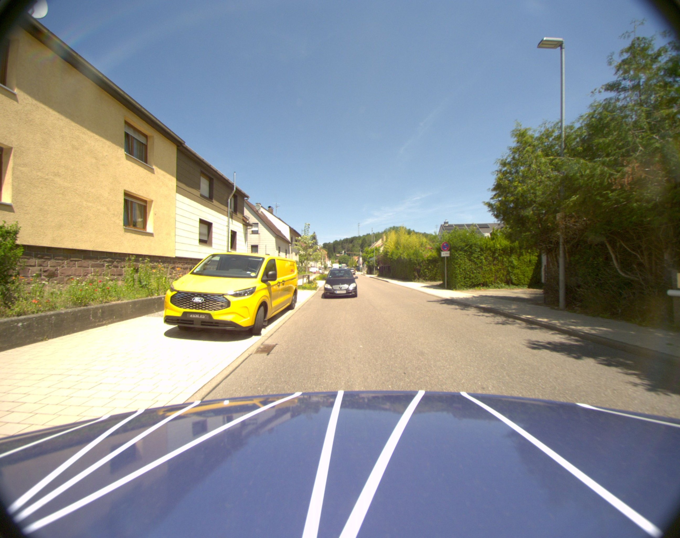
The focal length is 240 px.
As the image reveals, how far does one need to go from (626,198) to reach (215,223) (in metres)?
18.0

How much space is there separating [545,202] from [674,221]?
8.91 ft

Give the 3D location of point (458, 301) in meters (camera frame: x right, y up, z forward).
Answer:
(5.22, -1.34, 10.61)

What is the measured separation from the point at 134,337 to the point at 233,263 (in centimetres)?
265

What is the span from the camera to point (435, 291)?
14.8 m

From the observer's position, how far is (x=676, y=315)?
4789 mm

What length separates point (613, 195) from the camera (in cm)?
489

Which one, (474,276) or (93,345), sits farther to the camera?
(474,276)

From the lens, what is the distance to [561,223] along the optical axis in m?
6.84

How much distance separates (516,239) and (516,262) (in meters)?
6.04

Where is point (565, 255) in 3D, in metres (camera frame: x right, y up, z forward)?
(6.96, 0.51, 7.42)

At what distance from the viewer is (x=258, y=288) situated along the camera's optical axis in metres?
5.58

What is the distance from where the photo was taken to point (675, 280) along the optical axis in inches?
189

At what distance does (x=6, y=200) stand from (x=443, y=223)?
1617 inches

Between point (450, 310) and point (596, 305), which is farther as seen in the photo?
point (450, 310)

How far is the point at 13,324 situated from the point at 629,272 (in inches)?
521

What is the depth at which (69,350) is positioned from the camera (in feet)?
14.9

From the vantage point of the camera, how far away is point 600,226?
5.64 m

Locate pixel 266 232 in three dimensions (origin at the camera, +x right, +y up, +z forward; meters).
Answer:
(-9.35, 4.88, 30.01)

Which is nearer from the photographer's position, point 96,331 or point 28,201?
point 96,331

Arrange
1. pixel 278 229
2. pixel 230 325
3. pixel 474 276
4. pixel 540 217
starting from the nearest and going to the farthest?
pixel 230 325 → pixel 540 217 → pixel 474 276 → pixel 278 229

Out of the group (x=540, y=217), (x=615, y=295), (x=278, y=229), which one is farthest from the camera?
(x=278, y=229)

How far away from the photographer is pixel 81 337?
5.17 m
